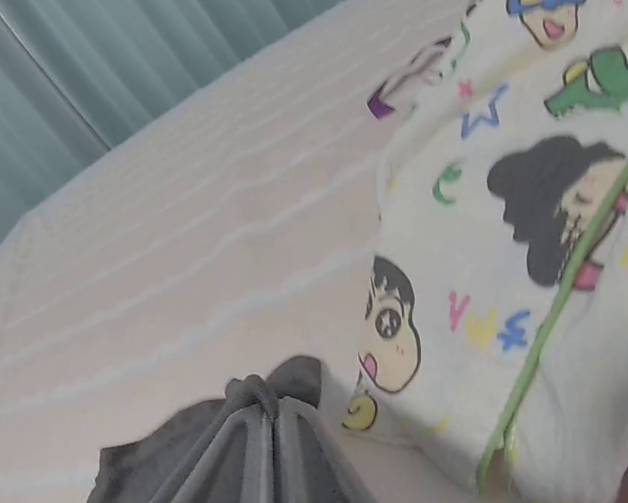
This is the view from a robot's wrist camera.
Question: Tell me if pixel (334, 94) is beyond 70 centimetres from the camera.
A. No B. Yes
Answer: A

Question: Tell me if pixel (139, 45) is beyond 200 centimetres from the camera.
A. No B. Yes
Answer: A

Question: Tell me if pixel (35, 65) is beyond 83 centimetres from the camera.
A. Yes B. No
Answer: A

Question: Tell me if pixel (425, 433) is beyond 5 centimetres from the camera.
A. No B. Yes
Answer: B

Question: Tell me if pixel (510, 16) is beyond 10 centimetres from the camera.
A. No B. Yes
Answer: B

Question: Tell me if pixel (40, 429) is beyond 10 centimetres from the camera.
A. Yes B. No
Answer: A

